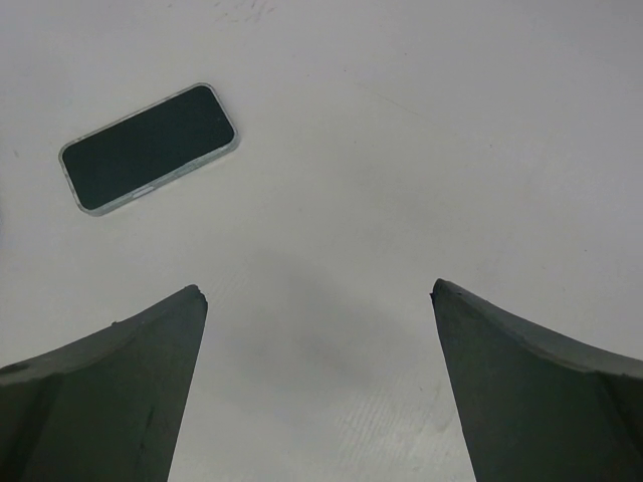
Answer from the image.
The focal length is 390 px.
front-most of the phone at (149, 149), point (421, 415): Point (421, 415)
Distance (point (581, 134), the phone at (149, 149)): 40 cm
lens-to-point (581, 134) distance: 37 cm
